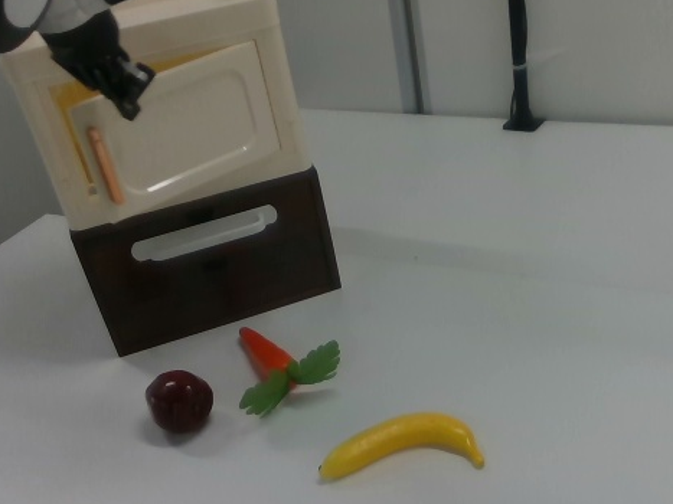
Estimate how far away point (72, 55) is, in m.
0.903
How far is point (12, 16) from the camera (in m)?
0.741
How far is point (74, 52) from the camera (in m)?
0.899
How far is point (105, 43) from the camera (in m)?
0.911
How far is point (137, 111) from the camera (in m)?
1.036
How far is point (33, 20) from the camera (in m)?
0.765
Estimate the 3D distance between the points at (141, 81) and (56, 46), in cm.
9.1
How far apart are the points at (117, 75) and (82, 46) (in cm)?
6.1
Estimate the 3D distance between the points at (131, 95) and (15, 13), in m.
0.234
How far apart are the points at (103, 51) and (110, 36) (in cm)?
1.7
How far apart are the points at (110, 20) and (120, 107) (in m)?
0.132
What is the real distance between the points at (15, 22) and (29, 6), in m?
0.022
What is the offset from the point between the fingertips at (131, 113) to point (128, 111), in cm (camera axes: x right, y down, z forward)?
0.3, 0.2, -1.8
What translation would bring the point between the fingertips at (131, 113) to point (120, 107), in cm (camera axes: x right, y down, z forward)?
-0.4, -0.1, -2.8
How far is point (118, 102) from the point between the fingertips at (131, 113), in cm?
4.0
